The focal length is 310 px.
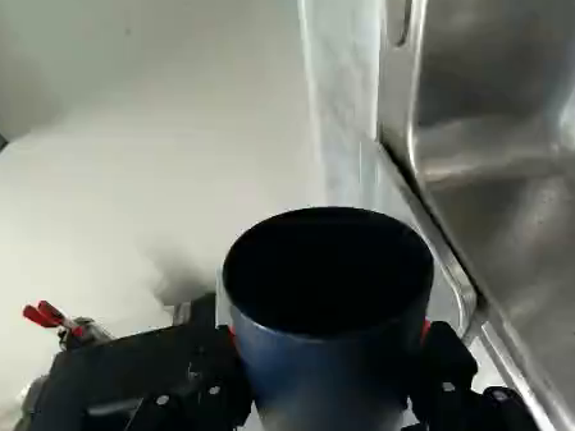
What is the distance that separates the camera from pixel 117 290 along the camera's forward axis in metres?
0.718

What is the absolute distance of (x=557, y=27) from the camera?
29.1 centimetres

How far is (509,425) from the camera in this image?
0.088 m

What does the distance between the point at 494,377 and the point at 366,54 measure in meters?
0.419

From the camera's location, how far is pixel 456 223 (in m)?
0.314

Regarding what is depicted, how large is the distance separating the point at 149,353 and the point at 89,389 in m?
0.108

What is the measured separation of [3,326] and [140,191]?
52.8 centimetres

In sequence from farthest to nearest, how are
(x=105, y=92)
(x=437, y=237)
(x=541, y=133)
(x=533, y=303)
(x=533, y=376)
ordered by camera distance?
(x=105, y=92) → (x=541, y=133) → (x=437, y=237) → (x=533, y=303) → (x=533, y=376)

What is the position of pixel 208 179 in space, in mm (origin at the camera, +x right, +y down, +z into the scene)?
(-133, -58, 564)

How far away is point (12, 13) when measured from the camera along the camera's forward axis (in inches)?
15.87

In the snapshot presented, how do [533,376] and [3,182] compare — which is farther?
[3,182]

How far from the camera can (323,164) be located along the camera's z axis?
542mm

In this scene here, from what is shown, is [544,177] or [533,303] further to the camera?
[544,177]

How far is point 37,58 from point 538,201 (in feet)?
2.017

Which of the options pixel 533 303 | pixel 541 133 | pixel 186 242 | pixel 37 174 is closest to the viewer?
pixel 533 303

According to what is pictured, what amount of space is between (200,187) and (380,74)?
0.343m

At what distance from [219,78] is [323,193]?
0.811 ft

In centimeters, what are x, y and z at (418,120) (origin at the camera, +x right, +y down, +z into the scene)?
(15.4, -11.1, 35.8)

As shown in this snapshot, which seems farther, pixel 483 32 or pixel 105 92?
pixel 105 92

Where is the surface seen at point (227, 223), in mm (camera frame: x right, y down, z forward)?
(-116, 18, 630)

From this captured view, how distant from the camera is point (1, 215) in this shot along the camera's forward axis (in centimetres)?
56.5

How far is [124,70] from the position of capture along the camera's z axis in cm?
45.2

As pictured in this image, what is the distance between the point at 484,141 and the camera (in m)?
0.357
